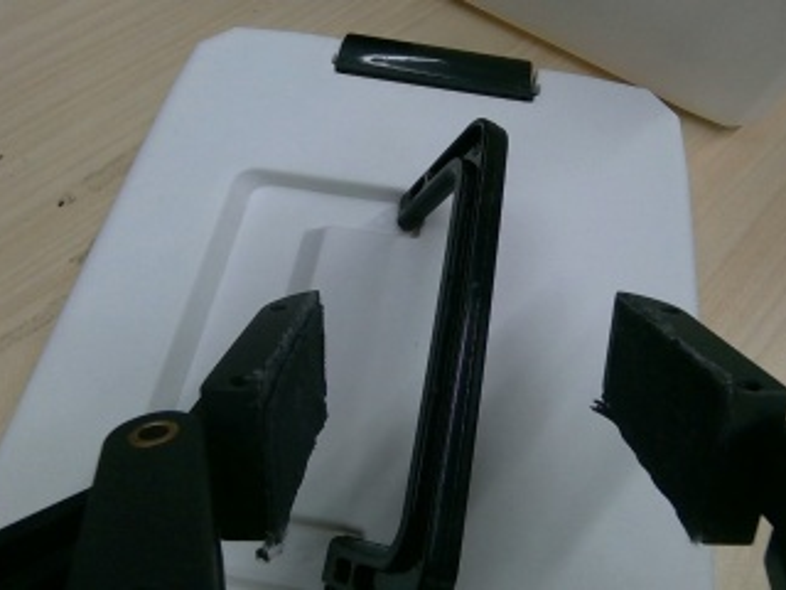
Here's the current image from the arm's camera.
Q: Say which is more distant from the camera: the black clip at (435, 65) or the raised black handle at (465, 306).
A: I think the black clip.
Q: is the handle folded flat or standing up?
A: it's standing up.
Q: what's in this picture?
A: a robot gripper's dark jaws are open over a white plastic lid with a black handle, sitting on a light wood surface.
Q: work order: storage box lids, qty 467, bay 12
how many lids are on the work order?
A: 467 lids
Q: Estimate depth: the lid at (600, 222). Answer in inches.
A: Looks like 6.5 in.
